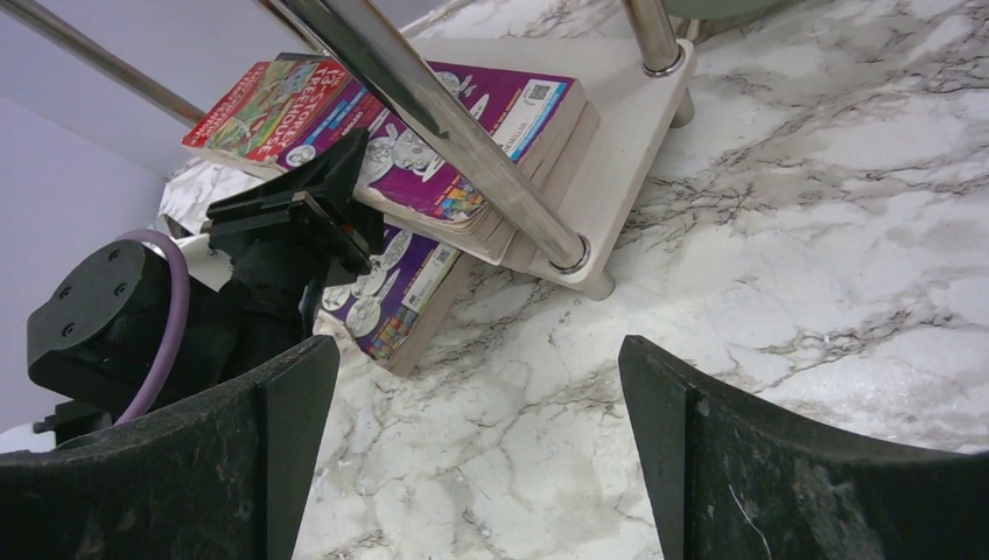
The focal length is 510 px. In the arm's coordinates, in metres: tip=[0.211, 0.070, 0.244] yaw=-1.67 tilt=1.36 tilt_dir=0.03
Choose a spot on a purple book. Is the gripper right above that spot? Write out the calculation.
Purple book: pixel (376, 306)
Going straight down, the gripper lands at: (666, 445)
Offset right in the picture: about -0.243 m
Offset up in the picture: about 0.143 m
Picture right, in the arm's axes = (cos(yaw), sin(yaw)) = (cos(-1.67), sin(-1.67)) = (-0.099, -0.995)
Picture up, in the arm's axes = (-sin(yaw), cos(yaw)) = (0.995, -0.099)
Move = offset right * picture right + offset up * picture up = -0.243 * (-0.099, -0.995) + 0.143 * (0.995, -0.099) = (0.166, 0.228) m
Target = tip + move = (0.211, 0.070) + (0.166, 0.228) = (0.377, 0.298) m
Length of the move = sqrt(0.166^2 + 0.228^2) = 0.282 m
Lined up (within 0.02 m)? 0.282 >= 0.02, so no
